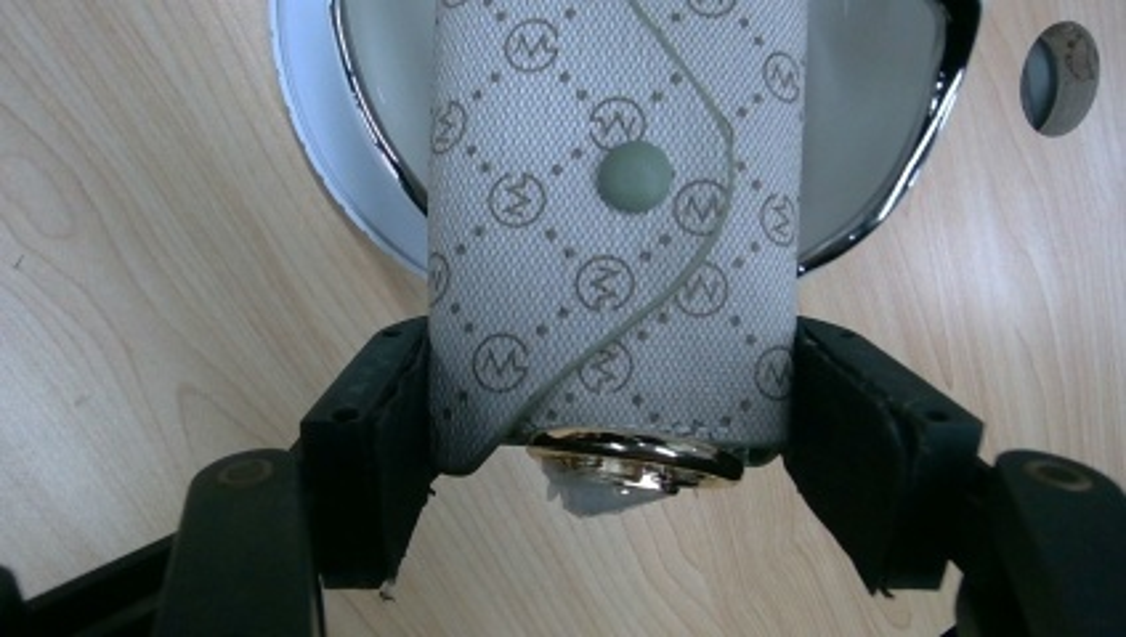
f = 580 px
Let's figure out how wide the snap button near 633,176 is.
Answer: 1.0 cm
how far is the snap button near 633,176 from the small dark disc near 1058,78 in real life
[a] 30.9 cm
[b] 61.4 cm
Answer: a
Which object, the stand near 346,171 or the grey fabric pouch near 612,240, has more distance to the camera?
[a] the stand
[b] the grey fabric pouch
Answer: a
